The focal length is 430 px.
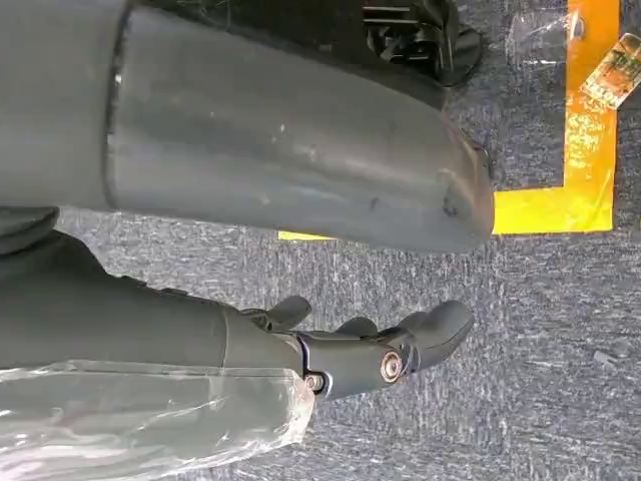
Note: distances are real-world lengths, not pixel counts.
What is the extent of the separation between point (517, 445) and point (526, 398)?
66 mm

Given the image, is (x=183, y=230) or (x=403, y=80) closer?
(x=403, y=80)

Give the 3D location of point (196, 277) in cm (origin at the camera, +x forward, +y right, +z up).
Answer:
(88.3, -24.4, -7.3)

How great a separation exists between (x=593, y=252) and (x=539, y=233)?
0.068 m

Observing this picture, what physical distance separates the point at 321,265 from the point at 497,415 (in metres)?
0.349

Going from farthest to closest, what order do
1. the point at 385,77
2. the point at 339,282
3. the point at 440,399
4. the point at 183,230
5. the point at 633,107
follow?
the point at 183,230
the point at 339,282
the point at 440,399
the point at 633,107
the point at 385,77

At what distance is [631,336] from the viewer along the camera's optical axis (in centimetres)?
49.5

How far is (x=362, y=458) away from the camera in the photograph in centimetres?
67.5

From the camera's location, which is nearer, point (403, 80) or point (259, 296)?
point (403, 80)

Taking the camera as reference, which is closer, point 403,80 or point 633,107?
point 403,80

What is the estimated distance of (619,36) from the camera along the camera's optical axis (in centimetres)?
51.1

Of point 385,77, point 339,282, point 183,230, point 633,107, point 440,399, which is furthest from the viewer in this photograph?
point 183,230

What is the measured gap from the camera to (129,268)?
991mm

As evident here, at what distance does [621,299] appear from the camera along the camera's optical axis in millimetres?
502

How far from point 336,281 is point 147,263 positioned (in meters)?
0.466

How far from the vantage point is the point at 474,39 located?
59.0 centimetres

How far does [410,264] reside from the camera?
64.8 centimetres

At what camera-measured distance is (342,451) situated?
693 mm

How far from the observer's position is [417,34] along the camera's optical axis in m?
0.246

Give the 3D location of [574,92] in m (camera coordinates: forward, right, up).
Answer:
(0.536, 0.329, 0.192)

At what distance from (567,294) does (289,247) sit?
0.441 metres

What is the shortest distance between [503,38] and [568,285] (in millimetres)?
349

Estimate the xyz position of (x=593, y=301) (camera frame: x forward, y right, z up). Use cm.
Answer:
(51.7, 34.3, -7.6)
